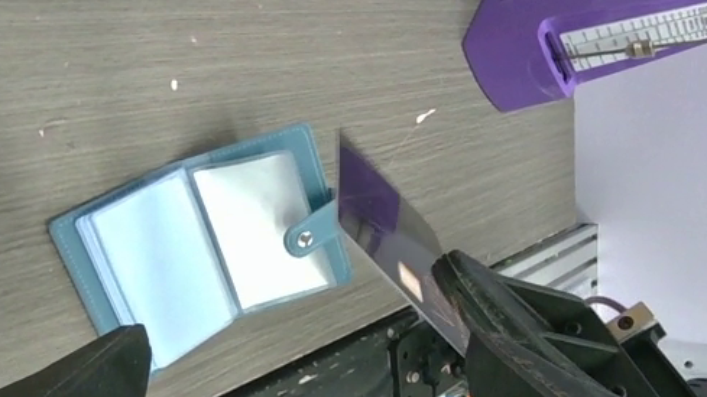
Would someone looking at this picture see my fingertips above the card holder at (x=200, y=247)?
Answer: No.
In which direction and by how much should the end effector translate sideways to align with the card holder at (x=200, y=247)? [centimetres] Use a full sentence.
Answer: Measured left/right from the fingertips, the card holder sits 6.2 cm to the left.
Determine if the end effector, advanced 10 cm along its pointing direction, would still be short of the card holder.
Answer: Yes
